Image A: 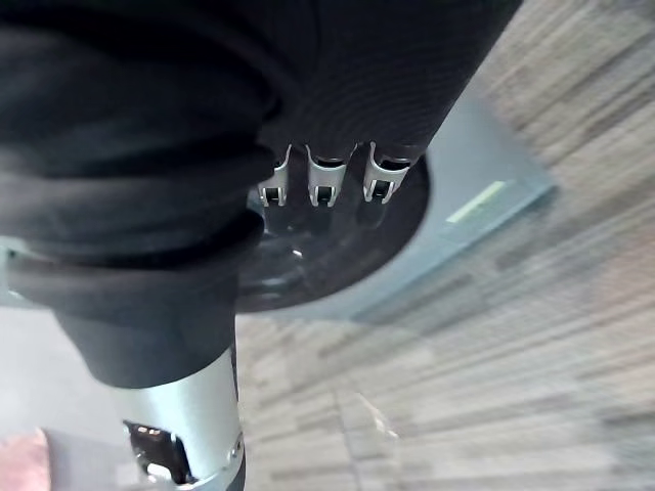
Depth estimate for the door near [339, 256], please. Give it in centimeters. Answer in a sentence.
Relative to the camera, the door near [339, 256] sits at a depth of 44.9 centimetres.
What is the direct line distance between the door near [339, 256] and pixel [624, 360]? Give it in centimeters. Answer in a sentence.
The straight-line distance between the door near [339, 256] and pixel [624, 360] is 44.5 centimetres.
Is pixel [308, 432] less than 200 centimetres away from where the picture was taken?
Yep
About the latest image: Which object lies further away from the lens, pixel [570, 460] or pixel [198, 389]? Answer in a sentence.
Between pixel [570, 460] and pixel [198, 389], the one lying at greater depth is pixel [570, 460].
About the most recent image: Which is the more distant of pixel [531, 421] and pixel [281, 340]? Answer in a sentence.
In terms of distance to the camera, between pixel [531, 421] and pixel [281, 340] the larger belongs to pixel [281, 340].
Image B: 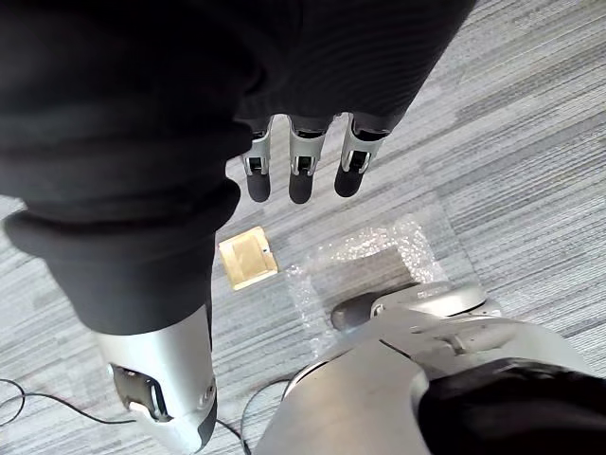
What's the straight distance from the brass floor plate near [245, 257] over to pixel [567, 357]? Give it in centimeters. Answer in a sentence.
The straight-line distance between the brass floor plate near [245, 257] and pixel [567, 357] is 54.6 centimetres.
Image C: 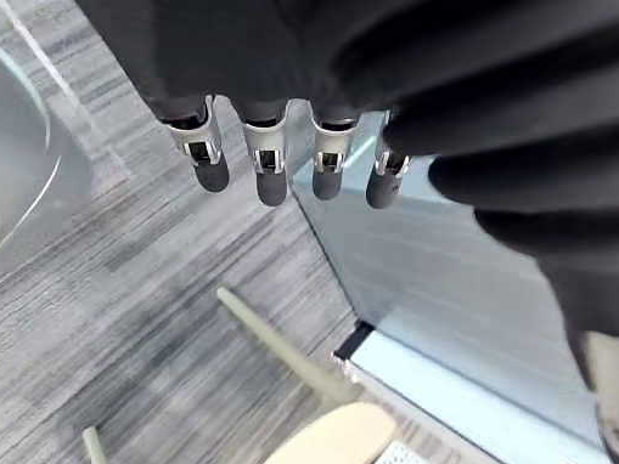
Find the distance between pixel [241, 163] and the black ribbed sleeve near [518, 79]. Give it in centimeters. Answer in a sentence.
distance from pixel [241, 163] to the black ribbed sleeve near [518, 79] is roughly 74.2 centimetres
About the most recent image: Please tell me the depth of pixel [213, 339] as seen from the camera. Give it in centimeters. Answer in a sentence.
The range from the camera to pixel [213, 339] is 80.3 centimetres.
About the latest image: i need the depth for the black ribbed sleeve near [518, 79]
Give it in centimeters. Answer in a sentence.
The distance from the camera to the black ribbed sleeve near [518, 79] comes out to 4.9 centimetres.
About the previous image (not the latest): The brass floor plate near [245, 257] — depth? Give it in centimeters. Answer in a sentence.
In camera coordinates, the brass floor plate near [245, 257] has a depth of 64.0 centimetres.
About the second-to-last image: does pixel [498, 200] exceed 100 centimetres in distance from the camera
Nope
